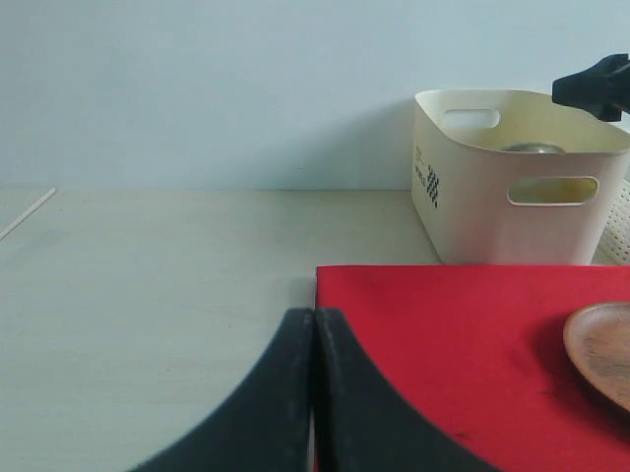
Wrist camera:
- real distance the red cloth at pixel (x=443, y=344) to the tabletop at pixel (x=149, y=275) (cm): 29.4
- real distance the spot at (x=278, y=302) to the spot at (x=76, y=37) (cm): 40.8
- real distance the spot at (x=303, y=226) to the spot at (x=119, y=401) (cm): 29.1
- real distance the spot at (x=515, y=105) to the spot at (x=510, y=38) (cm): 8.1
- the spot at (x=515, y=105) depth (from camera) (cm): 61.1
